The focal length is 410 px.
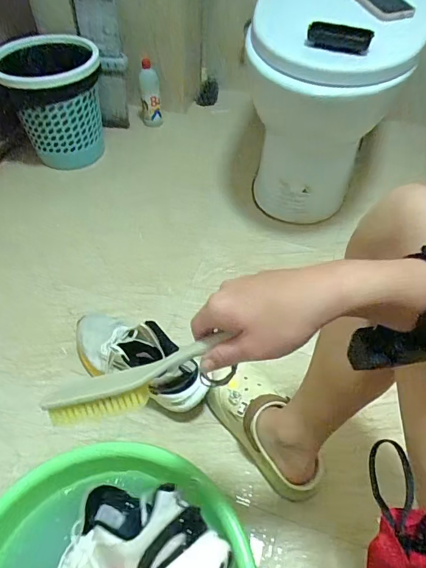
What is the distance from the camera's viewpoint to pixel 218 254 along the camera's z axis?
0.99 m

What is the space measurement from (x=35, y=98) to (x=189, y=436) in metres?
0.85

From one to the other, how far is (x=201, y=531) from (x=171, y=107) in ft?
4.14

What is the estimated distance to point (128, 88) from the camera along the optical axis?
115.8 cm

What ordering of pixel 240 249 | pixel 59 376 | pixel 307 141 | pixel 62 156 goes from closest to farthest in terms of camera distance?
pixel 59 376
pixel 307 141
pixel 240 249
pixel 62 156

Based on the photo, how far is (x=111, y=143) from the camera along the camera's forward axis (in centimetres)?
130.6

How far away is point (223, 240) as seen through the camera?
99.7 centimetres

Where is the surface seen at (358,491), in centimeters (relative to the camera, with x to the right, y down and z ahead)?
(23.3, 33.3, 65.3)

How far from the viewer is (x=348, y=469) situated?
67.4cm

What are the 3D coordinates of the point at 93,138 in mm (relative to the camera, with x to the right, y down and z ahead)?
(-318, -388, 1086)

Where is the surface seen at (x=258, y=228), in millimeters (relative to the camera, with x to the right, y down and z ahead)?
(115, -140, 1021)

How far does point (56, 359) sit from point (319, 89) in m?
0.68

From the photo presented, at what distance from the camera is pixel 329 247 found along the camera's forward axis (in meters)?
1.01

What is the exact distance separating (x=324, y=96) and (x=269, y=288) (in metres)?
0.53

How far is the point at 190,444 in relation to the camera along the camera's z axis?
0.70m

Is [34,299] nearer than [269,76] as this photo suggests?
No

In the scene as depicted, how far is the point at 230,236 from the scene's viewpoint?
100.2cm

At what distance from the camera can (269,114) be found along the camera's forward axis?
81.5 cm

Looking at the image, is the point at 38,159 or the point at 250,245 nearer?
the point at 250,245

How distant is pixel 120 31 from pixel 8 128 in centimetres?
37.6

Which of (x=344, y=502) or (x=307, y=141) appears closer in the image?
(x=344, y=502)

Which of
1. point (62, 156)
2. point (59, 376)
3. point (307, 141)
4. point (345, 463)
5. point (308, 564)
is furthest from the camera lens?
point (62, 156)

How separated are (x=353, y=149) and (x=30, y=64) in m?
0.86
